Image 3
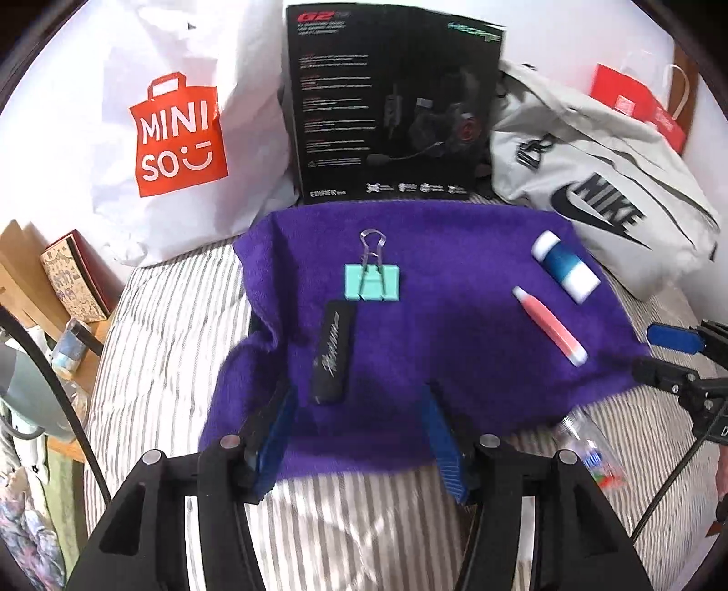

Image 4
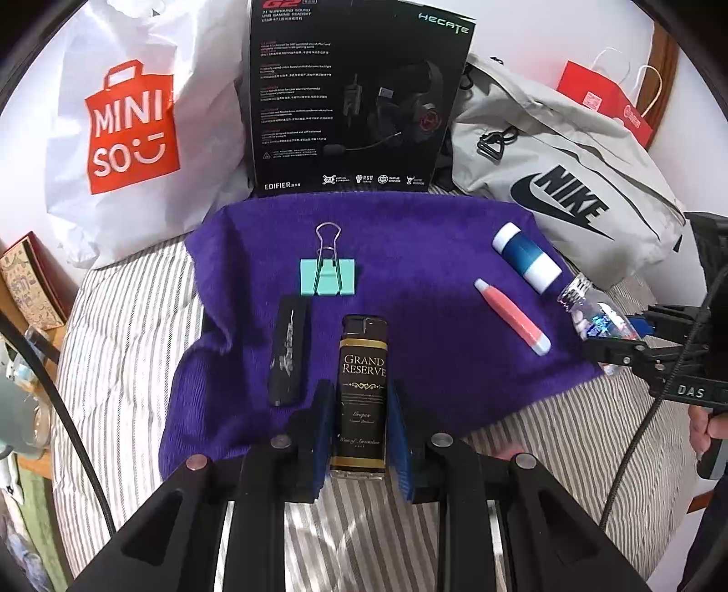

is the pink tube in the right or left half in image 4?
right

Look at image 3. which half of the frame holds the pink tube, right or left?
right

